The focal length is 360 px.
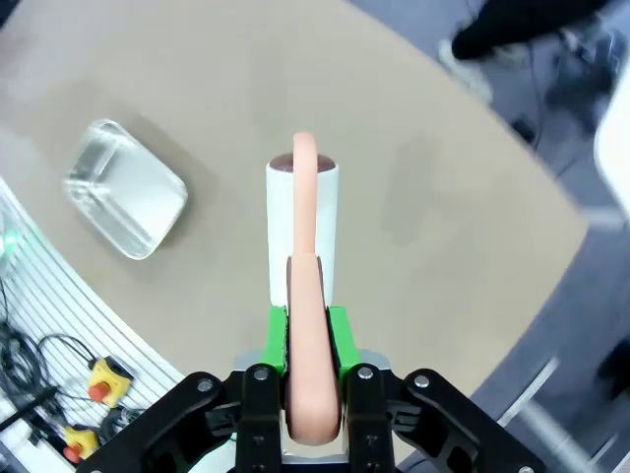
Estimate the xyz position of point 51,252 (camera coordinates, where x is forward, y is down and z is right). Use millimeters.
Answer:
(642, 23, -588)

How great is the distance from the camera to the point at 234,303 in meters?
0.49

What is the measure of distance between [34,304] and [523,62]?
1908mm

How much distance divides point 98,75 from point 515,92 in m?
1.47

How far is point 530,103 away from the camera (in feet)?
4.09

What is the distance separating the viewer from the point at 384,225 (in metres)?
0.49

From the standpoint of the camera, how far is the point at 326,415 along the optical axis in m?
0.10

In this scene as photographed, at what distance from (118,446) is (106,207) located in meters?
0.50

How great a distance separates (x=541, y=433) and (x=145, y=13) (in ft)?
7.10

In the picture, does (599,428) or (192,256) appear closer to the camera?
(192,256)

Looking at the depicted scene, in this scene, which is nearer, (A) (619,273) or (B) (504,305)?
(B) (504,305)

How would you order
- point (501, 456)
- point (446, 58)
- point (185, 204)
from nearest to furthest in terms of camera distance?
point (501, 456) → point (185, 204) → point (446, 58)

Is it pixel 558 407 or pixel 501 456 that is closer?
pixel 501 456

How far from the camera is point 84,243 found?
1.618 feet

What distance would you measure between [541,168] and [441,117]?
0.18 meters

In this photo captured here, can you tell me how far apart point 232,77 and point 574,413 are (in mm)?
2169

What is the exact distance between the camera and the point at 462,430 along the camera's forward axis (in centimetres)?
8.4

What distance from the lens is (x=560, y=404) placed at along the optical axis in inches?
56.43

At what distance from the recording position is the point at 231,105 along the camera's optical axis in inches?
18.72

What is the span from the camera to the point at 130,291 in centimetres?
49.7

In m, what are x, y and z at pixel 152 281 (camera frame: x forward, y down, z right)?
(0.495, 0.058, -0.245)

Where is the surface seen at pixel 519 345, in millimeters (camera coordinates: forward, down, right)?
(1416, 472, 934)

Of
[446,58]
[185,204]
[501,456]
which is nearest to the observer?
[501,456]
